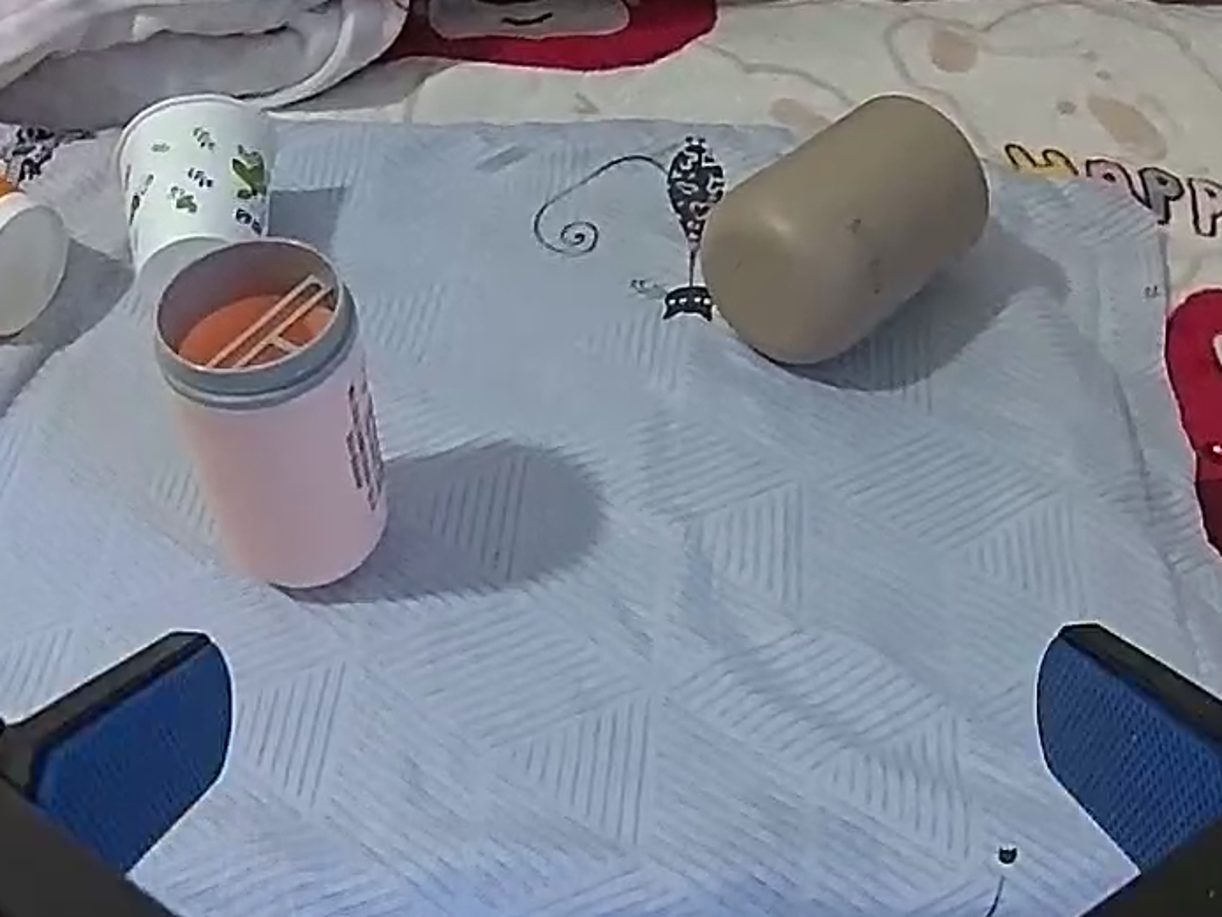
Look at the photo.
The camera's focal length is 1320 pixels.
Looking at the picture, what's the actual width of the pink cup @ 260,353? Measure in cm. 5.9 cm
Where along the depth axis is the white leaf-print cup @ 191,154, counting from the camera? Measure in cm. 52.2 cm
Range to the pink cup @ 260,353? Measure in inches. 14.9 in
